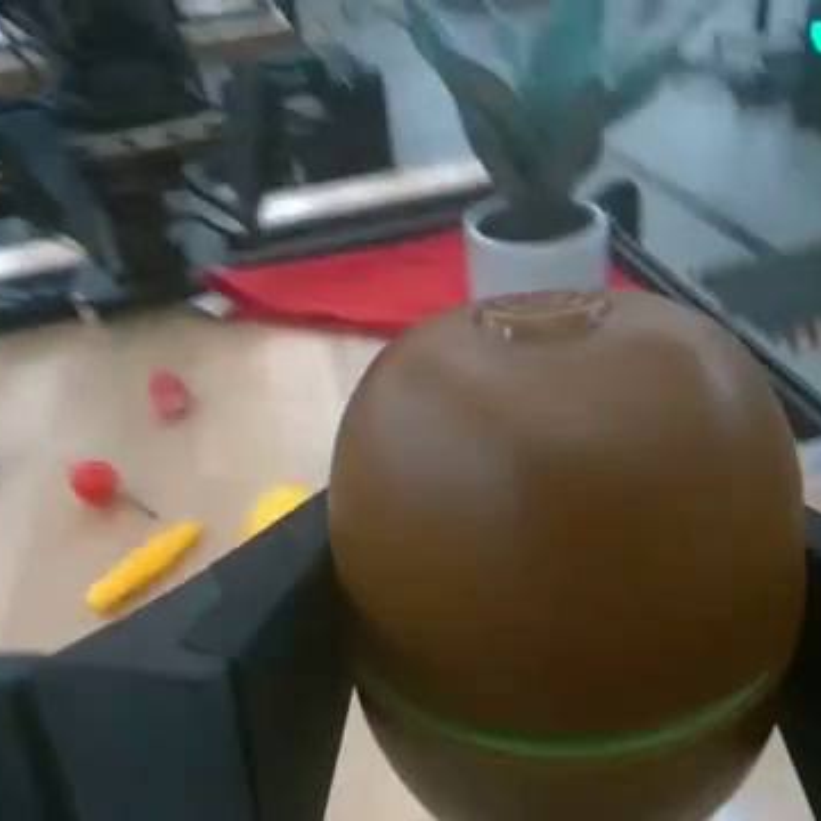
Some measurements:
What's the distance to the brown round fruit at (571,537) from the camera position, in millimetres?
About 67 millimeters.

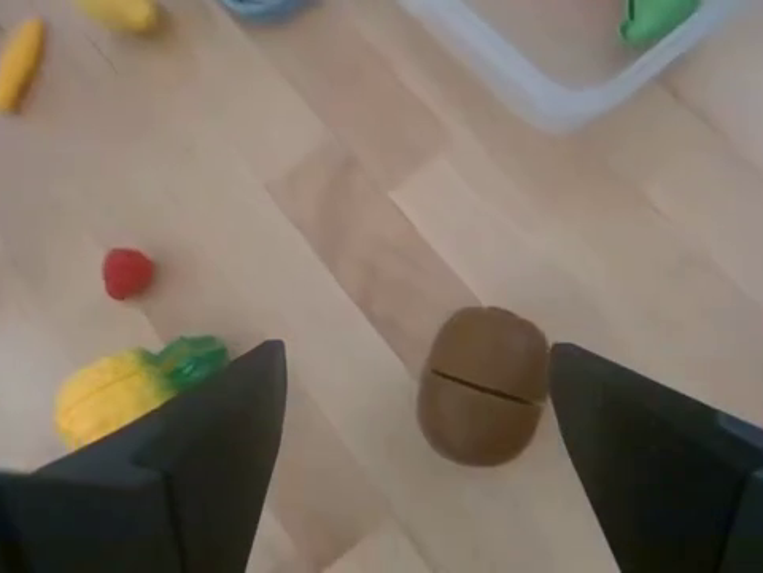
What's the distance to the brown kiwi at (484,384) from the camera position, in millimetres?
About 193 millimeters.

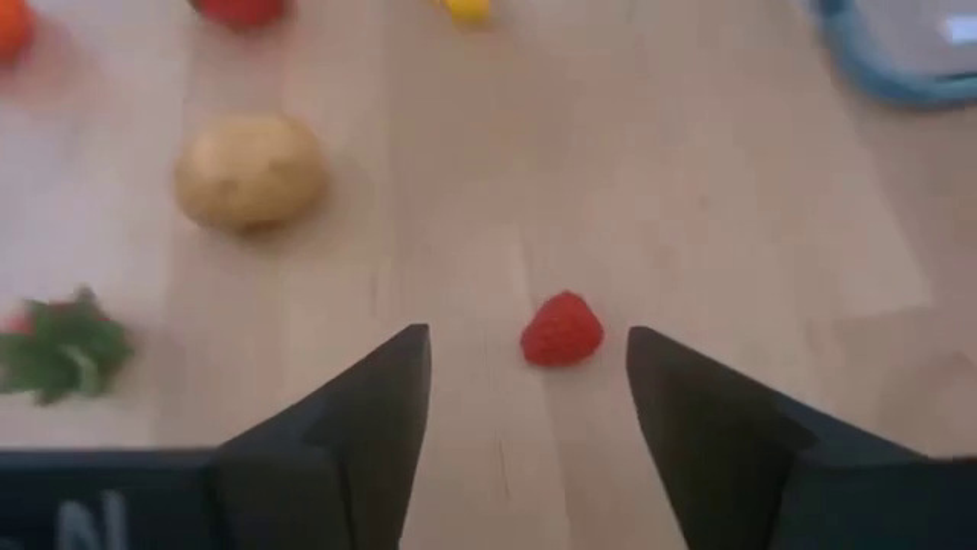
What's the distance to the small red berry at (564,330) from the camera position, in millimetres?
About 163 millimeters.

